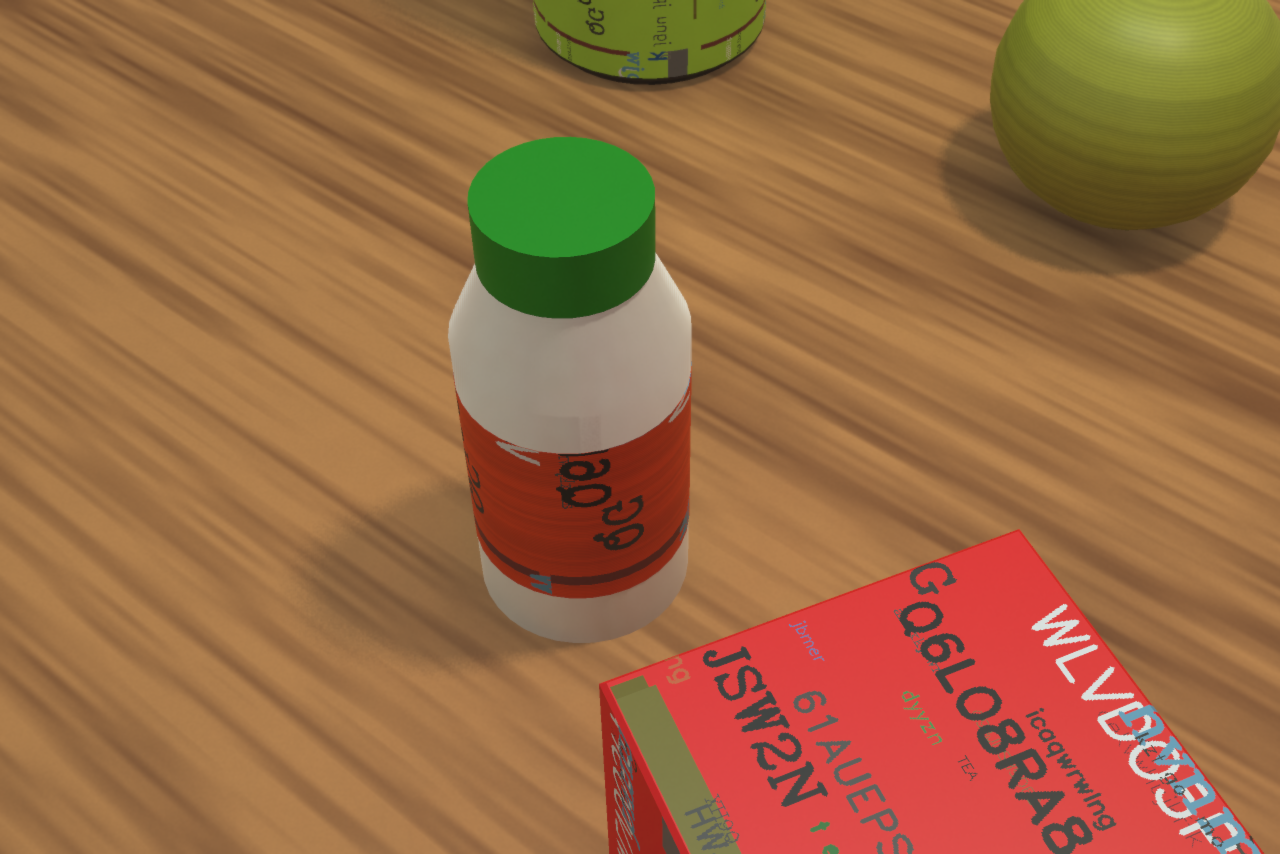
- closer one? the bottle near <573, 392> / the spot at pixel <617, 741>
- Going with the spot at pixel <617, 741>.
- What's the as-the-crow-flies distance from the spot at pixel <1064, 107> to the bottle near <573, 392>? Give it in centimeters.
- It's about 15.7 cm.
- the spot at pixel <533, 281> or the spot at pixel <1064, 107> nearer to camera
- The spot at pixel <533, 281> is closer to the camera.
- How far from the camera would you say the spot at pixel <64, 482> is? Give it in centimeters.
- 33.3 cm.
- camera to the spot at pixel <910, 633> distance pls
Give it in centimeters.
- Estimated at 21.1 cm.
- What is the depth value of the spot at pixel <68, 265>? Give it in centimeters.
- Roughly 38.0 cm from the viewpoint.
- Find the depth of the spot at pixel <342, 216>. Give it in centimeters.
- Approximately 39.1 cm.
